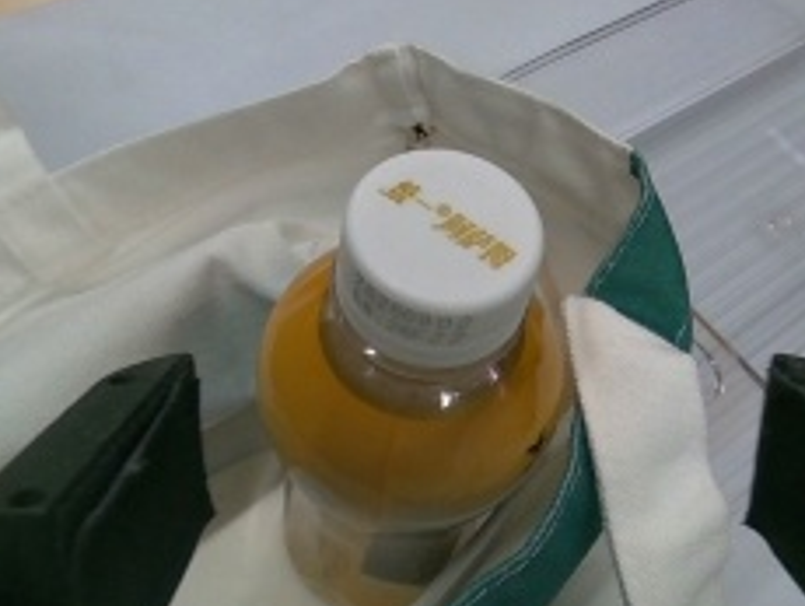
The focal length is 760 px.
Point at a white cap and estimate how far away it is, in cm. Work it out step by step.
Location: (442, 243)
Edges: (400, 367), (471, 154)
Size in pixels = √((471 − 400)² + (367 − 154)²) = 225 px
Actual size ≈ 3.4 cm
Distance = focal length × actual size ÷ size in pixels = 760 × 3.4 ÷ 225 = 11.5 cm
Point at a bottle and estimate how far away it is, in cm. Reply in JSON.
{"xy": [414, 404], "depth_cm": 12.4}
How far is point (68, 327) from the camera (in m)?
0.184
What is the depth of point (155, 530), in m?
0.082
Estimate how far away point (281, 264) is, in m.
0.206
